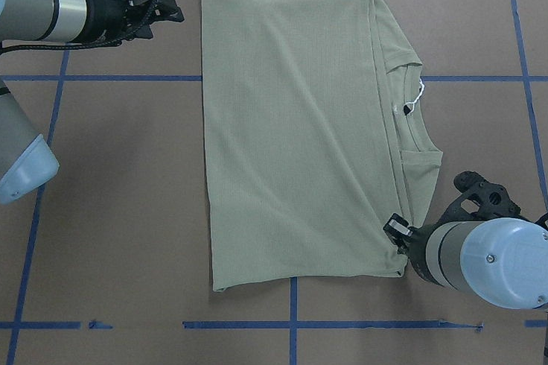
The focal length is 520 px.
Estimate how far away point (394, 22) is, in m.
0.931
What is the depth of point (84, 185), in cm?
82.5
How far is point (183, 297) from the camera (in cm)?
76.8
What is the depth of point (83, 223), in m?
0.804
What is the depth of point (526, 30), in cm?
93.7
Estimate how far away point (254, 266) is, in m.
0.754
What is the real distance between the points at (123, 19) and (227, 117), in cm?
26.2
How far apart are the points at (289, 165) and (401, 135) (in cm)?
19.2
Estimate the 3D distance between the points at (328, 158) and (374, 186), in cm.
8.6
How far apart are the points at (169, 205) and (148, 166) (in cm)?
7.5
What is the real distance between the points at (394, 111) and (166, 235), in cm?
41.6
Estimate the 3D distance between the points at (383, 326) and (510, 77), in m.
0.470
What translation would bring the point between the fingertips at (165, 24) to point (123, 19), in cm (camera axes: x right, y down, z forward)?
-1.7, 2.2, -12.9
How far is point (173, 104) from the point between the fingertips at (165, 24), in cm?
16.2
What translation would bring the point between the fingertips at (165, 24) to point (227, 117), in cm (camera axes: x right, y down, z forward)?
7.7, 13.2, 8.9
